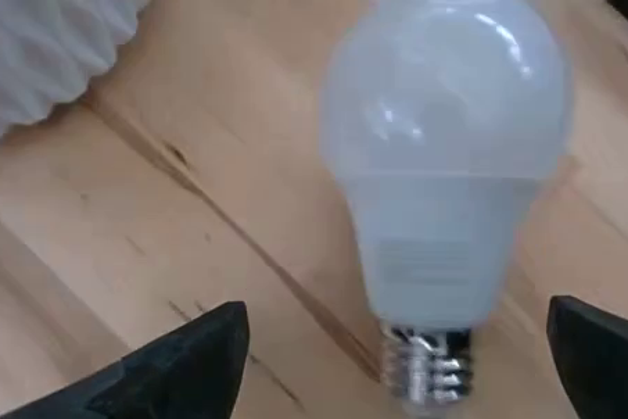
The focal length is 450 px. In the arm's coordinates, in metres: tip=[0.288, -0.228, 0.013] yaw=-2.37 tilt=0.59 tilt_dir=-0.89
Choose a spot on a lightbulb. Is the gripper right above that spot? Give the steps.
Lightbulb: at (441, 181)
Going straight down, the gripper lands at: (400, 323)
Error right in the image ≈ 0.007 m
Error up in the image ≈ 0.028 m
Image right, in the arm's axes = (cos(yaw), sin(yaw)) = (cos(-2.37), sin(-2.37)) = (-0.717, -0.697)
Image up, in the arm's axes = (-sin(yaw), cos(yaw)) = (0.697, -0.717)
Move = error right · image right + error up · image up = 0.007 · (-0.717, -0.697) + 0.028 · (0.697, -0.717) = (0.014, -0.025) m
New position = tip + move = (0.288, -0.228) + (0.014, -0.025) = (0.302, -0.253) m
Distance to move = √(0.014² + (-0.025)²) = 0.029 m
Lined up (within 0.02 m)? 0.029 ≥ 0.02, so no
